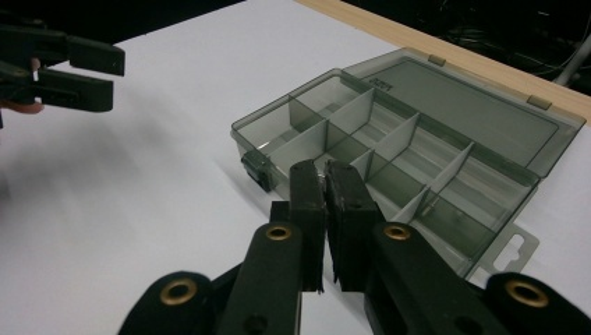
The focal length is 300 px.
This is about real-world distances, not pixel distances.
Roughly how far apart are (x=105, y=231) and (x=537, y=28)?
7.045 ft

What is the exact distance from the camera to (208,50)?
1.376 feet

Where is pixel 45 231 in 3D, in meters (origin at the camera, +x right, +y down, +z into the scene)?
(-0.199, 0.051, 0.240)

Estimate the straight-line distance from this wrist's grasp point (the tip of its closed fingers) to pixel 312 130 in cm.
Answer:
14.2

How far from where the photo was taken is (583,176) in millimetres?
257

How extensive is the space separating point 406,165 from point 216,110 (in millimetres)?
204

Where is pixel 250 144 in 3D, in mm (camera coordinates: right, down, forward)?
(-35, -17, 237)

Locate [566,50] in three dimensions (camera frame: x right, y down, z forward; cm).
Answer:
(141.5, -60.3, 157.0)

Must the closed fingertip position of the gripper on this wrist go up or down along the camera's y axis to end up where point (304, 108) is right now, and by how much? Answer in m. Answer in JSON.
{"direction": "up", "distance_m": 0.058}

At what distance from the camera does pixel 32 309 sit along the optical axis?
20.2cm

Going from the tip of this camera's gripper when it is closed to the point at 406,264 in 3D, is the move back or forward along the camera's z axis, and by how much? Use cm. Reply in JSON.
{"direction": "back", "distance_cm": 5.3}

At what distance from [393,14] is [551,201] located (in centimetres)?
160.5

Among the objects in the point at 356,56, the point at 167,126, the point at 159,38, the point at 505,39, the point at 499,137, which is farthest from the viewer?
the point at 505,39

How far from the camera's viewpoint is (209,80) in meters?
0.37

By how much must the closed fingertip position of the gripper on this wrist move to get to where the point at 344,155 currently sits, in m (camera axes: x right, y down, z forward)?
(0.034, -0.016, 0.148)

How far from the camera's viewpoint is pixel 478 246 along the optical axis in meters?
0.19

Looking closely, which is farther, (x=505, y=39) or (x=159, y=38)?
(x=505, y=39)

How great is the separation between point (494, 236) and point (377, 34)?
392 millimetres

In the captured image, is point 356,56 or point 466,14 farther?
point 466,14

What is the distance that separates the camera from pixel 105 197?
26.0 centimetres

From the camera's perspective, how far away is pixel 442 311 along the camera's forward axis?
4.8cm

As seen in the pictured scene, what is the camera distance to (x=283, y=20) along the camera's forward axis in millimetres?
475

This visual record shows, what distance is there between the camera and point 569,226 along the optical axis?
8.92 inches

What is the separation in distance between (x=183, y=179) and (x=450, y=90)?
29.4cm

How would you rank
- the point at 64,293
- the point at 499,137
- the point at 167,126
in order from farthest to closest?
the point at 167,126 > the point at 499,137 > the point at 64,293

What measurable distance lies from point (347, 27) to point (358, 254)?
44.6cm

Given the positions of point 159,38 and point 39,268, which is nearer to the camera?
point 39,268
